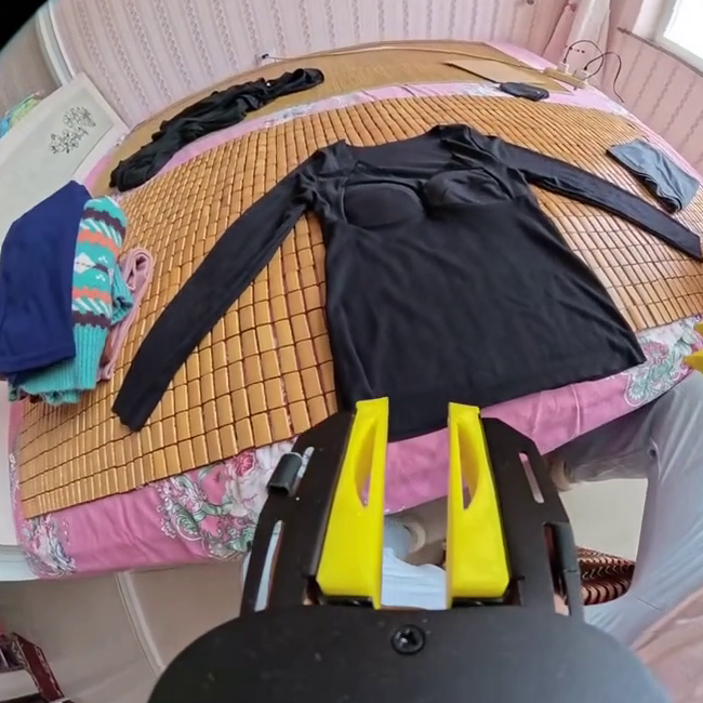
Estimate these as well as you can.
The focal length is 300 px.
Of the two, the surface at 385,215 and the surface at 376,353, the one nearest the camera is the surface at 376,353.
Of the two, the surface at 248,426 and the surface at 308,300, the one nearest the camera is the surface at 248,426.
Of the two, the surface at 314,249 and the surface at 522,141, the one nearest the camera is the surface at 314,249.
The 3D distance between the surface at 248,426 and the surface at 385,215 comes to 385 mm.
